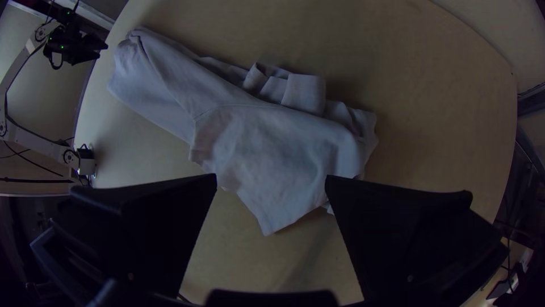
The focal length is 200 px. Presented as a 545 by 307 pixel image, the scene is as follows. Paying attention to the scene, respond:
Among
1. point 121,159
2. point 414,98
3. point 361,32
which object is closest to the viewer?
point 414,98

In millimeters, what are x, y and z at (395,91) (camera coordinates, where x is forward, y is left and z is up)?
(222, -167, 52)

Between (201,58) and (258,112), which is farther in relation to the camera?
(201,58)

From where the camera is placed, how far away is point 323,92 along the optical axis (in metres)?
0.218

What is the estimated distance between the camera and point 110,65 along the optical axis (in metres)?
0.420

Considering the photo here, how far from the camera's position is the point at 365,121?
216mm

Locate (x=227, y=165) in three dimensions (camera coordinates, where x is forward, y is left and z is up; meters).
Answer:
(0.230, 0.053, -0.044)

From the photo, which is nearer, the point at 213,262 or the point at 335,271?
the point at 335,271

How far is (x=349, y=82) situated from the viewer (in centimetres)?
24.0

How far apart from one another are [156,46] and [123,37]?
0.296m

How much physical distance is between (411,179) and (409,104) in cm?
10.0

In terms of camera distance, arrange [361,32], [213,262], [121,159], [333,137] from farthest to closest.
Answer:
[121,159] > [213,262] > [361,32] > [333,137]

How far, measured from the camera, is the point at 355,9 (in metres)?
0.246

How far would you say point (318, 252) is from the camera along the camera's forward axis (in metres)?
0.225

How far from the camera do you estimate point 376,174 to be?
219 millimetres

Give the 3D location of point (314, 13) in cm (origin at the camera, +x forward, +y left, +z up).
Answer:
(26.3, -6.8, 18.3)

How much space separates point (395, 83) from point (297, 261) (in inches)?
11.20

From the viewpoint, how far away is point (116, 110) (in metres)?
0.374

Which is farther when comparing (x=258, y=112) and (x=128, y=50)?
(x=128, y=50)

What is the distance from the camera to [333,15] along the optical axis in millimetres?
255

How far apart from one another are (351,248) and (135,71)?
1.535 ft

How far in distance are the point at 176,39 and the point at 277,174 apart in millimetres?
333

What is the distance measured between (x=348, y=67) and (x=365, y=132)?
91 millimetres
